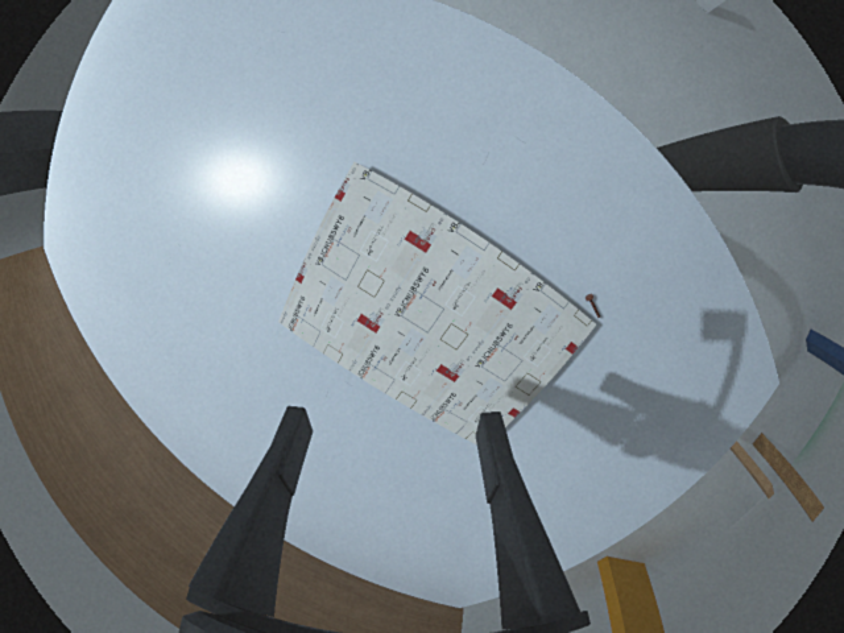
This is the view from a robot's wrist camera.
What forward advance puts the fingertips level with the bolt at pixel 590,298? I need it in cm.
around 9.2 cm
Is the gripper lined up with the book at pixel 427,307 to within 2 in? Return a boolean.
true
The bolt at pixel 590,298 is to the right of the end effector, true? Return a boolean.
true
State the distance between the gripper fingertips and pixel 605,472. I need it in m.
around 0.294 m
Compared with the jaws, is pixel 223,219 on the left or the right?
left
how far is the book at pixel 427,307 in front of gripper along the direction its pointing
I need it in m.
around 0.105 m
